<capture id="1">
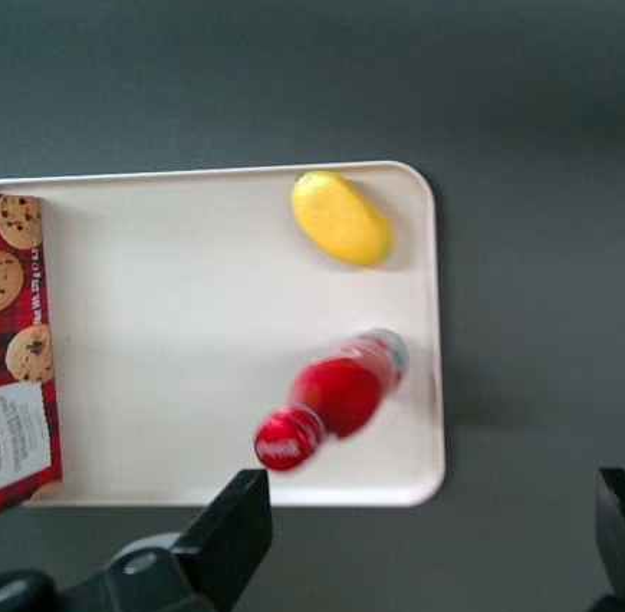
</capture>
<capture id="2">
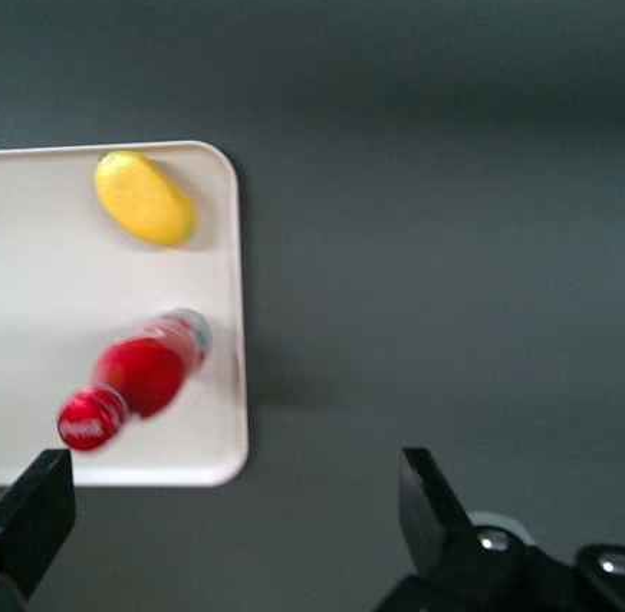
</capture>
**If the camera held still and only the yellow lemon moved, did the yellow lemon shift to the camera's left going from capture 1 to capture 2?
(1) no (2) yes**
2

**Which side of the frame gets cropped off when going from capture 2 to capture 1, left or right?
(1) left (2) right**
2

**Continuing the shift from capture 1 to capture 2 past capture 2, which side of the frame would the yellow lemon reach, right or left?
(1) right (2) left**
2

